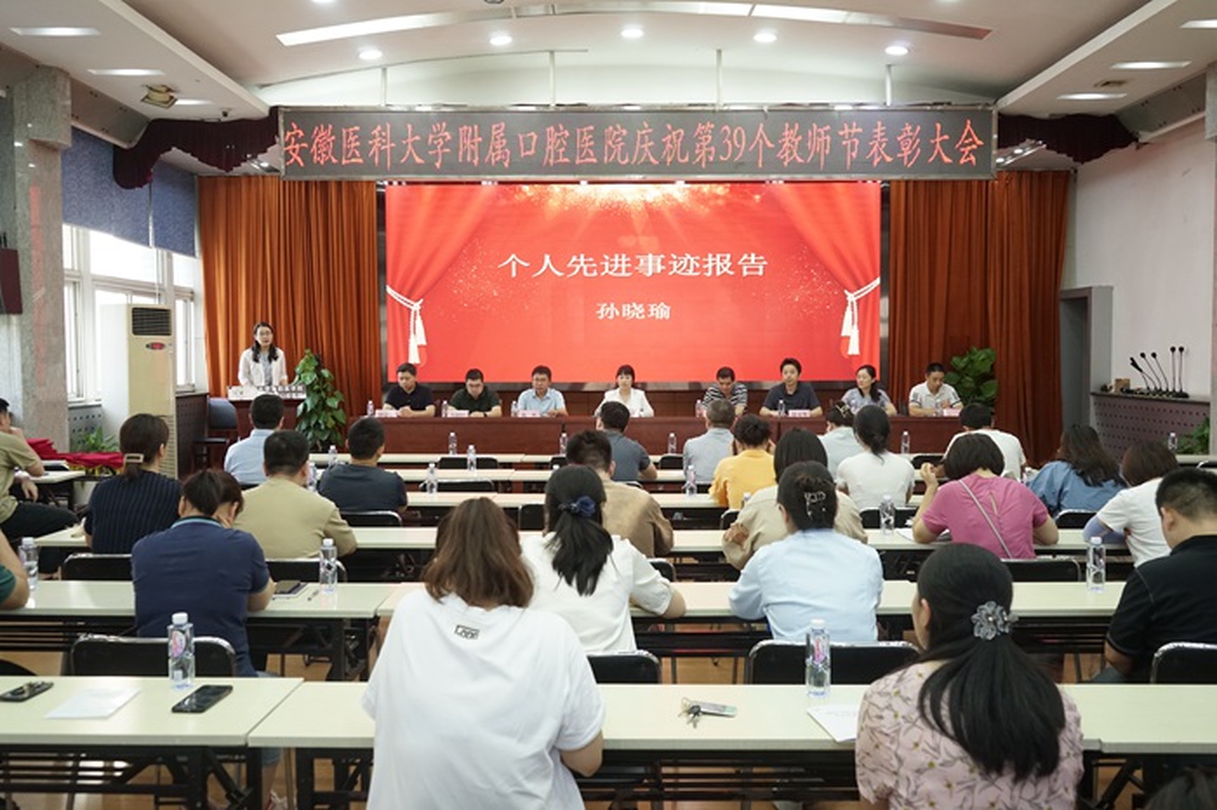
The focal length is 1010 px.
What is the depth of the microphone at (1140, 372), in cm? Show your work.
Opposite edges: (1129, 358), (1149, 388)
True size across the view: about 34.9 cm
Size in pixels = sqrt((1149 - 1129)^2 + (388 - 358)^2) = 36 px
Depth = focal length * true size / size in pixels = 1010 * 34.9 / 36 = 979.1 cm
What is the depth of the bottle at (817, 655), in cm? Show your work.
Opposite edges: (817, 620), (817, 698)
True size across the view: about 19.4 cm
Size in pixels = 698 - 620 = 78 px
Depth = focal length * true size / size in pixels = 1010 * 19.4 / 78 = 251.2 cm
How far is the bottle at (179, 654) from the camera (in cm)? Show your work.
Opposite edges: (181, 612), (181, 688)
True size across the view: about 18.7 cm
Size in pixels = 688 - 612 = 76 px
Depth = focal length * true size / size in pixels = 1010 * 18.7 / 76 = 248.5 cm
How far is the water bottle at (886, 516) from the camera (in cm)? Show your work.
Opposite edges: (887, 495), (887, 532)
True size across the view: about 17.4 cm
Size in pixels = 532 - 495 = 37 px
Depth = focal length * true size / size in pixels = 1010 * 17.4 / 37 = 475.0 cm
